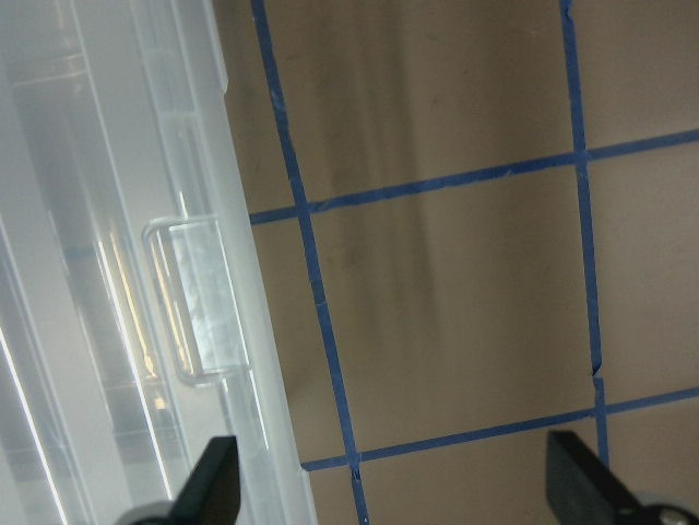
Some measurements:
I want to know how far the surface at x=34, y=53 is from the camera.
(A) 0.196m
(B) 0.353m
(B)
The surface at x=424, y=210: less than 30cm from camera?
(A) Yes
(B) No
(B)
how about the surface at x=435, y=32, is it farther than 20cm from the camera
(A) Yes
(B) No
(A)
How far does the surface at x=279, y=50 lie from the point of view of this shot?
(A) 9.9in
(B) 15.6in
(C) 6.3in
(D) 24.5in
(B)
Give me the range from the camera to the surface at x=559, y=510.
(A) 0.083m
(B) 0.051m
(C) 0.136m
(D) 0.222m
(C)
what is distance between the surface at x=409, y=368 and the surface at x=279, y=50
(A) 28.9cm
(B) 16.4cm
(A)
